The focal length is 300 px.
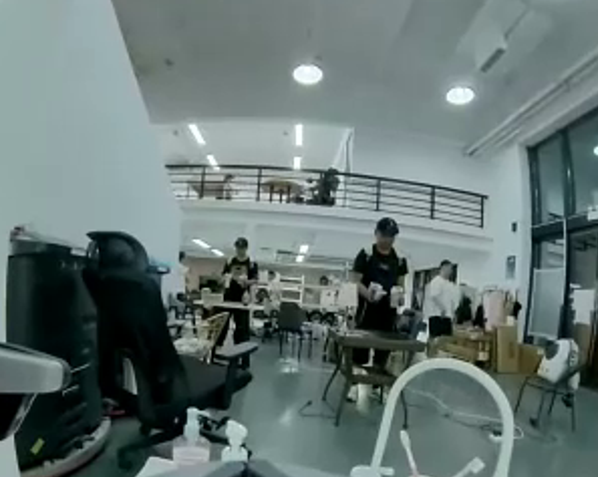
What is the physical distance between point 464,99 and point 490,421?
17.948ft

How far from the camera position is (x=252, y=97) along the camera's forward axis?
21.312 feet

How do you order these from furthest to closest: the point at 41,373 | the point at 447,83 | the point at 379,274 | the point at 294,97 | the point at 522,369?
1. the point at 294,97
2. the point at 447,83
3. the point at 522,369
4. the point at 379,274
5. the point at 41,373

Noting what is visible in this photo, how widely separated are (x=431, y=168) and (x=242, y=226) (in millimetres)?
4348

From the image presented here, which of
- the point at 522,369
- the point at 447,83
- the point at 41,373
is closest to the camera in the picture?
the point at 41,373

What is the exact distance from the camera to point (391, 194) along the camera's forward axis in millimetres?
6615

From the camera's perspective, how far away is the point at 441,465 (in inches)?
55.88

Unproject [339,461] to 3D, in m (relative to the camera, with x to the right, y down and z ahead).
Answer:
(0.263, 1.207, 1.381)

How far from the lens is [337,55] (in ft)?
18.35

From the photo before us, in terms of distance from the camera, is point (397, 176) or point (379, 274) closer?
point (379, 274)

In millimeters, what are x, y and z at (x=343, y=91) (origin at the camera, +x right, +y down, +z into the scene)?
(937, -3029, 6283)

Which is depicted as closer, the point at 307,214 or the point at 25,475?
the point at 25,475

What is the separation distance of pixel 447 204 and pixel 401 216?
3.830 feet

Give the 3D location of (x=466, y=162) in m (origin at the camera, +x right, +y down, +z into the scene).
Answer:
(3.809, -1.861, 6.838)

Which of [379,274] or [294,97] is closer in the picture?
[379,274]

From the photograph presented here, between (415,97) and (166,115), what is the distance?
540.6cm

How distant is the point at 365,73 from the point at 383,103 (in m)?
0.80

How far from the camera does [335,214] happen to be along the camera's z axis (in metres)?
6.28

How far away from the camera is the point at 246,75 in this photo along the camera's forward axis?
607.5cm

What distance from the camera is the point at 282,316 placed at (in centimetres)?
395.7

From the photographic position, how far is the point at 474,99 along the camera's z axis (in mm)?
5770

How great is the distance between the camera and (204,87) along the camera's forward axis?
6263 millimetres

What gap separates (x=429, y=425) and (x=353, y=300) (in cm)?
117.7
